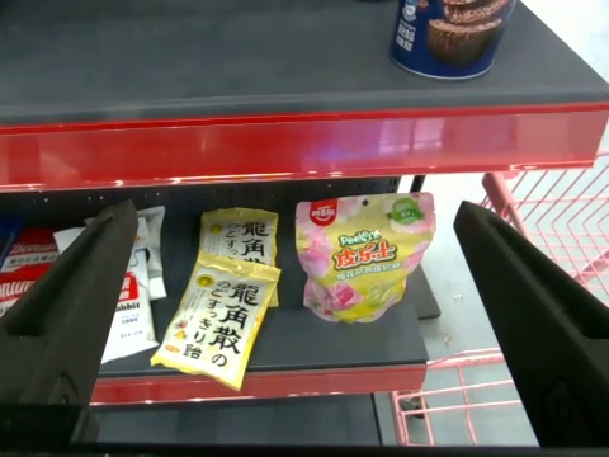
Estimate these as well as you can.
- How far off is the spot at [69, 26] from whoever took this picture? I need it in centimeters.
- It's about 30.9 cm away.
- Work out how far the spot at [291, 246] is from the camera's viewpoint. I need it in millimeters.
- The spot at [291, 246] sits about 694 mm away.
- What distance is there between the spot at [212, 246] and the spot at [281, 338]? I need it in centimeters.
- roughly 17.9 cm
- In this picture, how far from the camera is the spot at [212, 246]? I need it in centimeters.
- 64.9 cm or so.
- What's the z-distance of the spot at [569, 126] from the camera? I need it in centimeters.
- The depth is 26.6 cm.
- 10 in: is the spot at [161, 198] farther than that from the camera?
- yes
